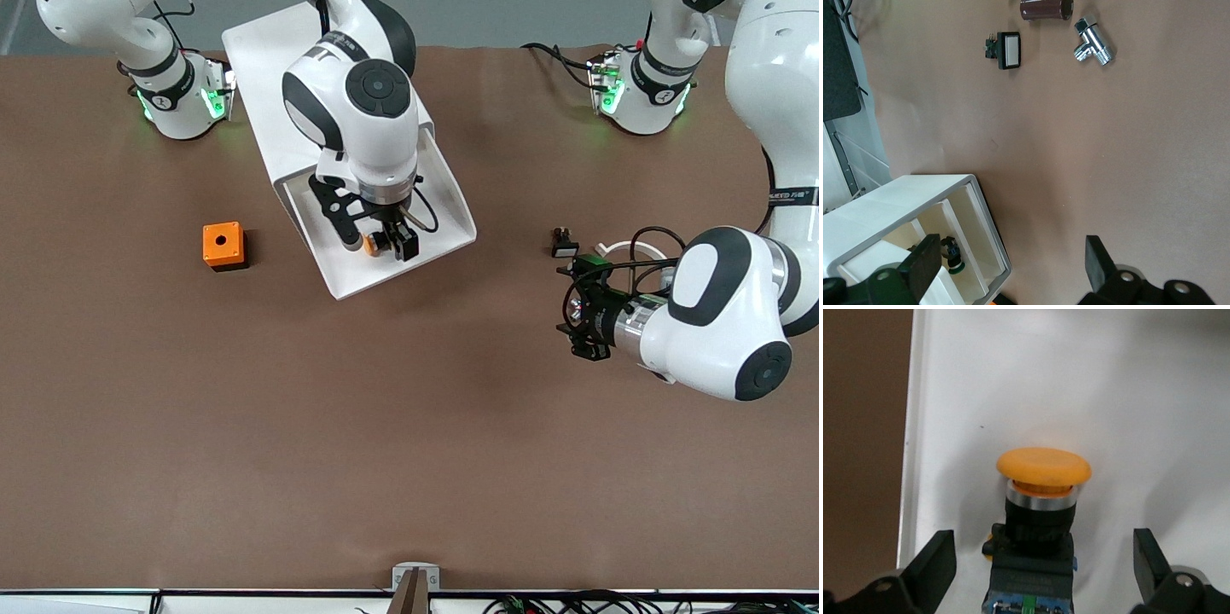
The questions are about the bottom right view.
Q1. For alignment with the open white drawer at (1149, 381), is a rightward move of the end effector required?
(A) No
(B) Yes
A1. B

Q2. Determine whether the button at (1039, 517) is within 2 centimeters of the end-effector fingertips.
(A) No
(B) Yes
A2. A

